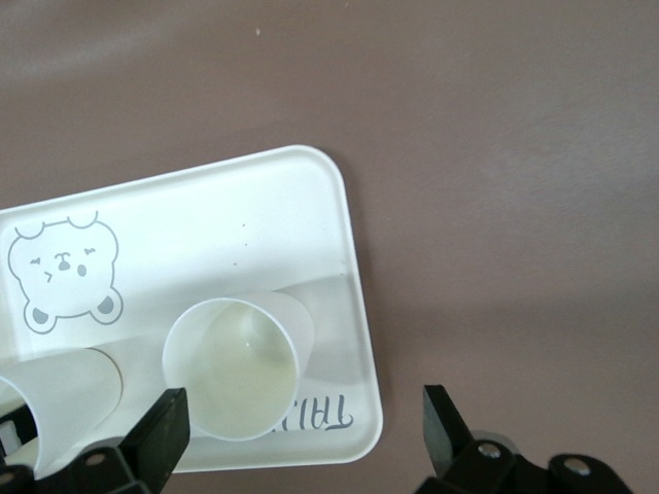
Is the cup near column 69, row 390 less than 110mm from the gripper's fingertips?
No

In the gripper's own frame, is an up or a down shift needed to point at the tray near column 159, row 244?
Up

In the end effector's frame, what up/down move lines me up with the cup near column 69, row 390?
48mm down

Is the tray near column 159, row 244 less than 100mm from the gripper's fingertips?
No

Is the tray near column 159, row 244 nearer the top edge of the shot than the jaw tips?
Yes

